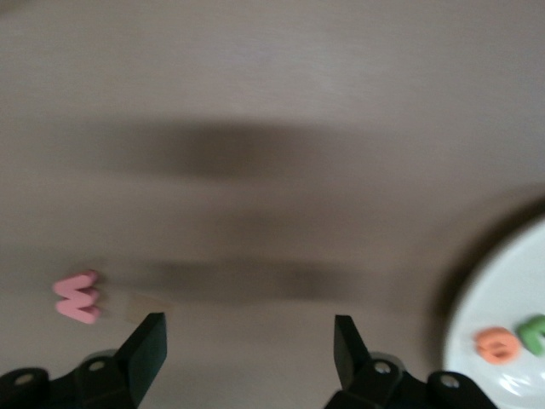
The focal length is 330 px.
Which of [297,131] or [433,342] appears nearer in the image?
[297,131]

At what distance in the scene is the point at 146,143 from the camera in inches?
7.64

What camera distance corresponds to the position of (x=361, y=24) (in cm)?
17.8

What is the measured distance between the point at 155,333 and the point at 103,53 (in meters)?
0.15

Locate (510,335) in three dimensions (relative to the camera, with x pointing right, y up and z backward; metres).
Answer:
(0.159, -0.087, -0.219)

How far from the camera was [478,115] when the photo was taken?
191 millimetres

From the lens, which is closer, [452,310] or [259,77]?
[259,77]

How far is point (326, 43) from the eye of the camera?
7.11 inches

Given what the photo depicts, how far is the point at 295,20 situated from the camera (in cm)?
17.7

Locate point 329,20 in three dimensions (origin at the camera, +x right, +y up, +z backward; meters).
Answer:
(0.030, 0.100, -0.177)

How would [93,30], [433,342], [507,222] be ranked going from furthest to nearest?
1. [433,342]
2. [507,222]
3. [93,30]

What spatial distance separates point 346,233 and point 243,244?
0.07m

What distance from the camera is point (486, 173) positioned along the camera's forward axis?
7.87 inches

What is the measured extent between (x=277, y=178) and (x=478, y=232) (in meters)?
0.13

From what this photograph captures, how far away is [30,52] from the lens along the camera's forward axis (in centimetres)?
18.0

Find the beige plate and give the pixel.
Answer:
(485, 297)

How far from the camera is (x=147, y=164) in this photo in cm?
19.7

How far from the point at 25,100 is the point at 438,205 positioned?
252 mm
